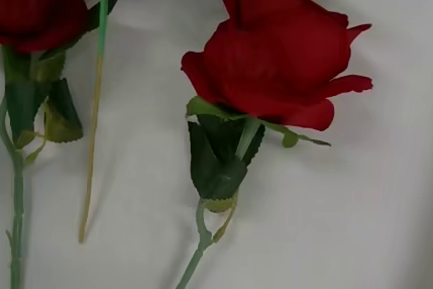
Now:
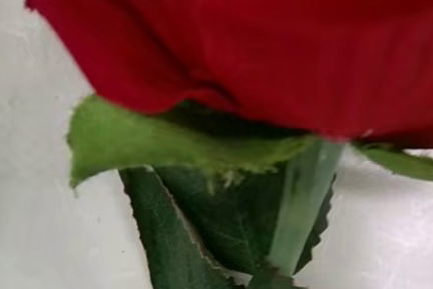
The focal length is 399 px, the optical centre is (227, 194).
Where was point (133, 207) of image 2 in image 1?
[190, 136]
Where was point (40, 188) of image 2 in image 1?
[156, 123]
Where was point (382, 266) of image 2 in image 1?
[279, 173]
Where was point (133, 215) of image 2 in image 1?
[189, 139]
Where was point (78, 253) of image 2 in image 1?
[165, 151]
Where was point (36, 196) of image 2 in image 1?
[154, 126]
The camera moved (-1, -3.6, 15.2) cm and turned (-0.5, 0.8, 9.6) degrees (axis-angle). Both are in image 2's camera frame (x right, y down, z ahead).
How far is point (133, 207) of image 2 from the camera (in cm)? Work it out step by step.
Match in image 1: (190, 136)
Lens distortion: small
Corrected for the turn = (190, 136) rotated by (0.5, -0.8, -9.6) degrees = (175, 140)
Shift in y = 140 − 207 = -67 px
Pixels from centre = 140 − 194 = -54 px
Depth = (focal length × move down − pixels from centre × move ahead) ÷ shift = (399 × (-3.6) − (-54) × 15.2) ÷ (-67) = (-1436.4 − (-820.8)) ÷ (-67) = -615.6 ÷ (-67) = 9.2 cm
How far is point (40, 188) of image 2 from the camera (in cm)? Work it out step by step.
Match in image 1: (156, 123)
Lens distortion: small
Corrected for the turn = (156, 123) rotated by (0.5, -0.8, -9.6) degrees = (139, 133)
Shift in x = 139 − 40 = 99 px
Pixels from centre = 139 − 227 = -88 px
Depth = (focal length × move right − pixels from centre × move ahead) ÷ shift = (399 × (-1) − (-88) × 15.2) ÷ 99 = (-399 − (-1337.6)) ÷ 99 = 938.6 ÷ 99 = 9.5 cm
